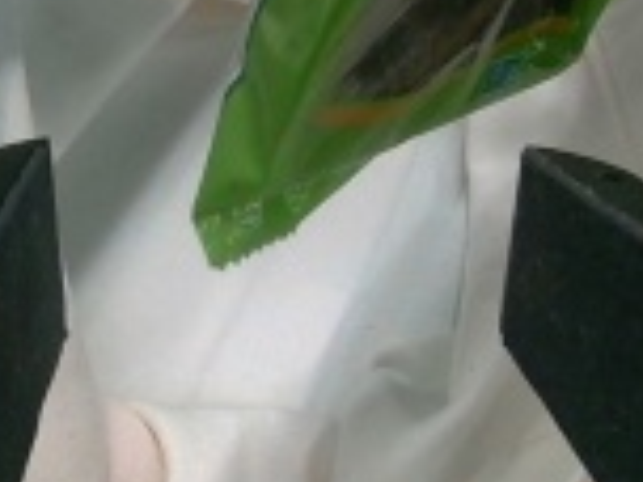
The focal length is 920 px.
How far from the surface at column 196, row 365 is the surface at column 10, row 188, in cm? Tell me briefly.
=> Close to 17.1 centimeters.
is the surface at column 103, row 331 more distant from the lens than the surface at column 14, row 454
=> Yes
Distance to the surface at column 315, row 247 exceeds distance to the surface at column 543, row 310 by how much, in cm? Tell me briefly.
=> Around 19.1 centimeters deeper.
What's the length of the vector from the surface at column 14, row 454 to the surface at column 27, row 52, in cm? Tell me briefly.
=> Just about 18.0 centimeters.
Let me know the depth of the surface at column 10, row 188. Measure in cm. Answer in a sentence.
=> The depth is 9.5 centimeters.
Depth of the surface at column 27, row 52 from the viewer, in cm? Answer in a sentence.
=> It's roughly 24.5 centimeters from the lens.
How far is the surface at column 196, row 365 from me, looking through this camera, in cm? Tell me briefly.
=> Around 26.1 centimeters.
